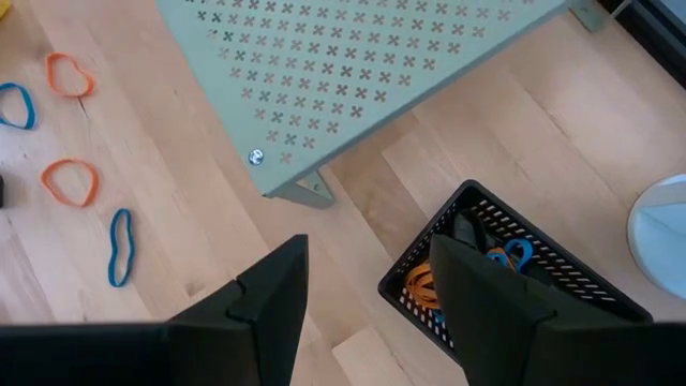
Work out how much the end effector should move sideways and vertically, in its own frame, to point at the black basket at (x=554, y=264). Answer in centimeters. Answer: right 15.5cm, then down 9.2cm
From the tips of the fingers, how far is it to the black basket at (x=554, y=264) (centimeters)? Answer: ~22.5cm
